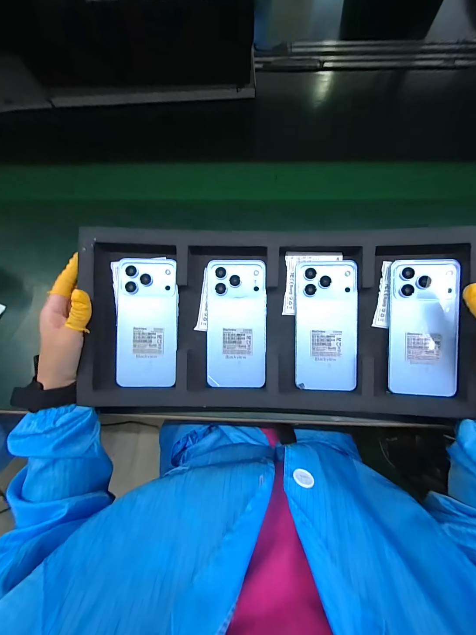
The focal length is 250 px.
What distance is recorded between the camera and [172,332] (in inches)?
12.87

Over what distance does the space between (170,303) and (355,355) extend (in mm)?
244

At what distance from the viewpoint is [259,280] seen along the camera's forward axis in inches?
12.77

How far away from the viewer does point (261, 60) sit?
1.918ft

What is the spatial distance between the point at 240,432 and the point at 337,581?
28.6 cm

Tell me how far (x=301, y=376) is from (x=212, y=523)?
179 millimetres

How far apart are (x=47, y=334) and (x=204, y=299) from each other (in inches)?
7.22

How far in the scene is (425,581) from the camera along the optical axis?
0.193 metres

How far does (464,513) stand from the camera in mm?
283

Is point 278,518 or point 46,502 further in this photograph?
point 46,502

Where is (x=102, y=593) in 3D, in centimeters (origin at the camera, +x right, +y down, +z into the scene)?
(-9.4, 19.1, 17.7)

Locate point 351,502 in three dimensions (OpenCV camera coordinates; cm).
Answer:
(10.9, 17.7, 24.2)

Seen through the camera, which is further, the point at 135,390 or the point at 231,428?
the point at 231,428

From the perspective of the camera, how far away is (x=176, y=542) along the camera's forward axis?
202 mm

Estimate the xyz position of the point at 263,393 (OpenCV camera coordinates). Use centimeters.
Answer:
(3.4, 9.8, 32.6)

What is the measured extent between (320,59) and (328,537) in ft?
2.878

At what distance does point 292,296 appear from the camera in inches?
13.06

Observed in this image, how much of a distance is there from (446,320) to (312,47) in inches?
29.69

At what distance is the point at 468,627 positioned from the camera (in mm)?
166

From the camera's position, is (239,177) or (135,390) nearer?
(135,390)

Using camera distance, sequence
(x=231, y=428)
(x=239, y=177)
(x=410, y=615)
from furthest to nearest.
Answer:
(x=239, y=177) > (x=231, y=428) > (x=410, y=615)

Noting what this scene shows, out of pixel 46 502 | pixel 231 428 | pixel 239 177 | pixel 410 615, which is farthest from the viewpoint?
pixel 239 177

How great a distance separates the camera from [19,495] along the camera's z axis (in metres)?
0.294
